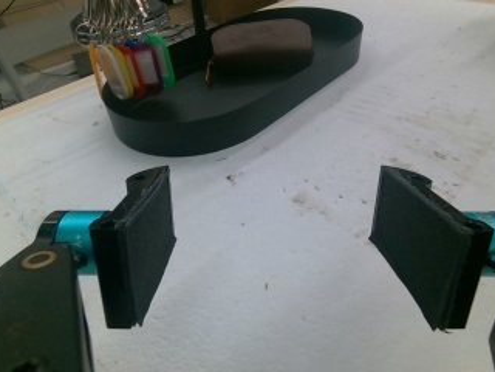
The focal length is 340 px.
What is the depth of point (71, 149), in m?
0.280
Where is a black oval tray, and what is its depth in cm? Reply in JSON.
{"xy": [204, 109], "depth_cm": 30.8}
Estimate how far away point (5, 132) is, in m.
0.311
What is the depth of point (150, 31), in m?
0.285
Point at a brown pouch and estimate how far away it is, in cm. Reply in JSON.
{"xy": [265, 47], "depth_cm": 33.7}
